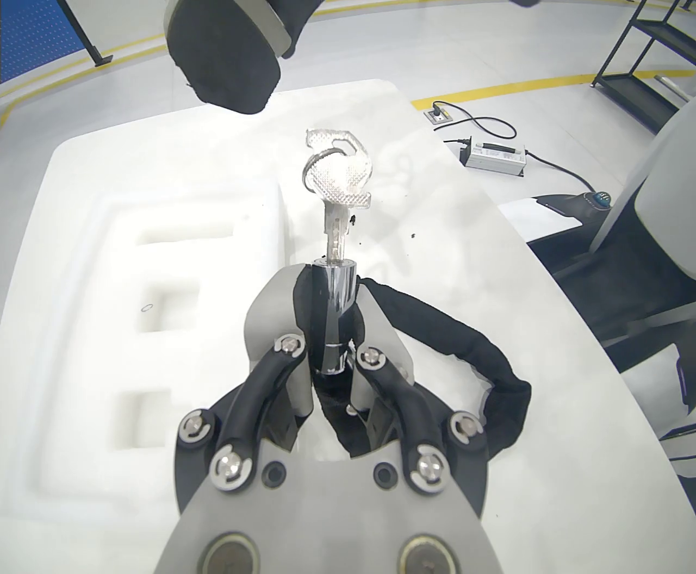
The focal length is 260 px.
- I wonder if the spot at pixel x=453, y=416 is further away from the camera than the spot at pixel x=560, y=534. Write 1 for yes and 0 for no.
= 0
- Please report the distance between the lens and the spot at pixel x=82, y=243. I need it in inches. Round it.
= 10
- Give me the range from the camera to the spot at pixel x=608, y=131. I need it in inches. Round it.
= 51
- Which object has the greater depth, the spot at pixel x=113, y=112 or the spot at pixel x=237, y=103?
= spot at pixel x=113, y=112
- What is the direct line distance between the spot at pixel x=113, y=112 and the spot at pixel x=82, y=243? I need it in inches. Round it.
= 81
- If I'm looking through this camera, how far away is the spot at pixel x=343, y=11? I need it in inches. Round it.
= 83
